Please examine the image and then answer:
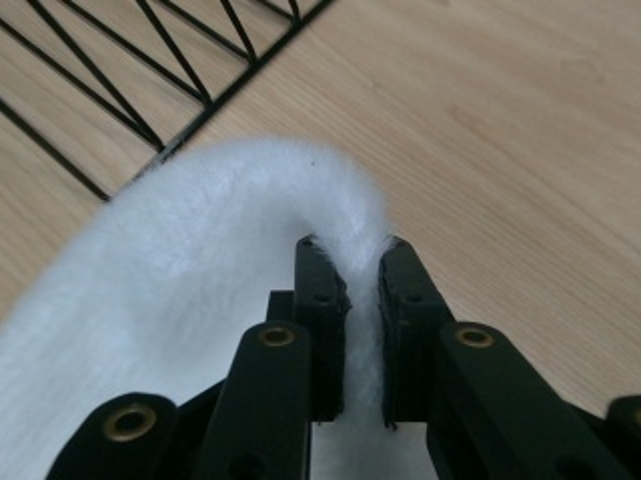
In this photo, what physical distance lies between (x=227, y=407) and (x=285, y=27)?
0.682ft

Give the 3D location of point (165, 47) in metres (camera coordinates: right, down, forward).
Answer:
(-0.078, -0.097, 0.217)

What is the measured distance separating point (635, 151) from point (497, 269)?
86 millimetres

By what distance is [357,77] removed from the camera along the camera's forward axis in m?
0.21

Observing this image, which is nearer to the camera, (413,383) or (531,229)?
(413,383)

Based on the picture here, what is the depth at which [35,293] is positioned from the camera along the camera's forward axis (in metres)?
0.17

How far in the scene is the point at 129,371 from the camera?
0.16m

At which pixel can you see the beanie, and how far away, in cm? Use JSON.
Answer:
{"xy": [193, 263], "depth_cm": 16.4}

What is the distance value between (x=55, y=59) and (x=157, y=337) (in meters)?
0.16

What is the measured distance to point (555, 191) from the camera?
18.8cm

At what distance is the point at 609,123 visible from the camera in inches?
7.80

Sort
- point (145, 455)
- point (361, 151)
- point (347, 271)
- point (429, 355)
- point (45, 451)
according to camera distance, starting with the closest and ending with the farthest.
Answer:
point (145, 455), point (429, 355), point (347, 271), point (45, 451), point (361, 151)

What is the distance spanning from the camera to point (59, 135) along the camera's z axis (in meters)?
0.20

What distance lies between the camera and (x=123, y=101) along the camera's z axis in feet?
0.66

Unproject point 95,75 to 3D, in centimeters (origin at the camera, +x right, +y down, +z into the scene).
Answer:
(-10.9, -8.0, 20.7)

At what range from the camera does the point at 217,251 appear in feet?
0.54

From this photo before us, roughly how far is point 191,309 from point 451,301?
0.10 meters

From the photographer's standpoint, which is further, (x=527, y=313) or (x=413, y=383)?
(x=527, y=313)
